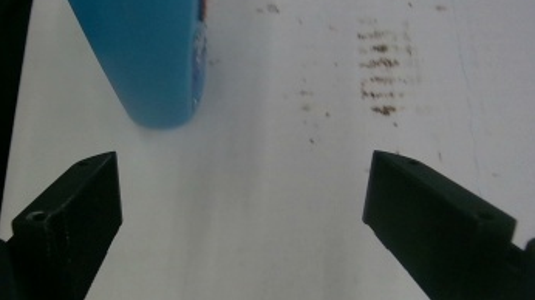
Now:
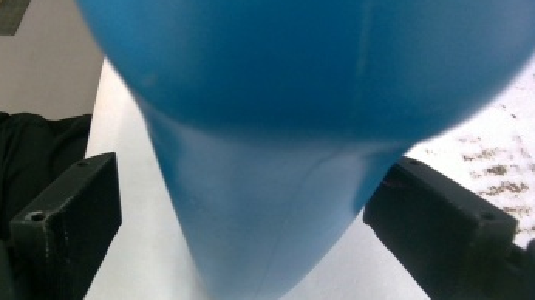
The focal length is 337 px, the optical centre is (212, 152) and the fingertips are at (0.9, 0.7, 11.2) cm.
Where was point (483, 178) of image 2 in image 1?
[367, 54]
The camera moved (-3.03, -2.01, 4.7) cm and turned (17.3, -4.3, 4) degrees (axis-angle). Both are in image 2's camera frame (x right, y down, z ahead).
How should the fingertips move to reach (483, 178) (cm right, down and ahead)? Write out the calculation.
In image 1: (367, 54)
Lens distortion: small
Corrected for the turn = (367, 54) rotated by (-17.3, 4.3, -4) degrees = (387, 146)
Parallax in x = 387 − 483 = -96 px
Pixels from centre = 387 − 212 = 175 px
Depth = (focal length × move right − pixels from centre × move ahead) ÷ parallax = (337 × (-3.03) − 175 × 4.7) ÷ (-96) = (-1021.11 − 822.5) ÷ (-96) = -1843.61 ÷ (-96) = 19.2 cm
Right of the camera ≈ 15.6 cm
Down from the camera ≈ 1.5 cm
Offset = (right, down, depth) − fingertips = (15.6, 1.5, 19.2) − (0.9, 0.7, 11.2) = (14.7, 0.8, 8.0) cm
If I closed now, would that point be between the fingertips? no
